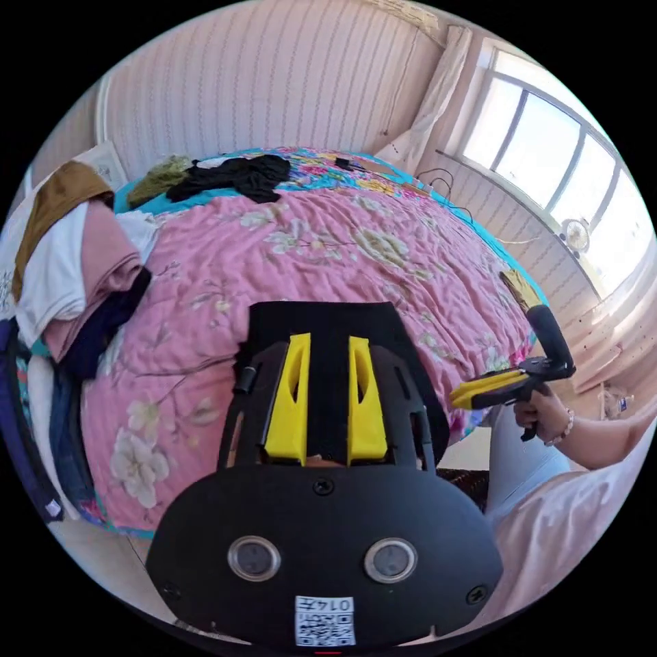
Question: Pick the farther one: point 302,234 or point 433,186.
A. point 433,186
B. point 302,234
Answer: A

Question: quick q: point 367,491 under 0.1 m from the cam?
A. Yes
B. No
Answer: A

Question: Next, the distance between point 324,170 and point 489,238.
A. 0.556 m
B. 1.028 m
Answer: B

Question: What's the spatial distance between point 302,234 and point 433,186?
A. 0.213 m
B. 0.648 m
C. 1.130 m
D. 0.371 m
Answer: C

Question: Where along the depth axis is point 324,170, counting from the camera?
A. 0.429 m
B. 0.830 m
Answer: B

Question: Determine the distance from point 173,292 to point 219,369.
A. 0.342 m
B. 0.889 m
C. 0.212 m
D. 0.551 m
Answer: C

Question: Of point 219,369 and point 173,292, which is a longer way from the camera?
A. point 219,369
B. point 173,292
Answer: B

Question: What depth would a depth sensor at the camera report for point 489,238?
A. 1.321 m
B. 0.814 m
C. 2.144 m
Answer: B

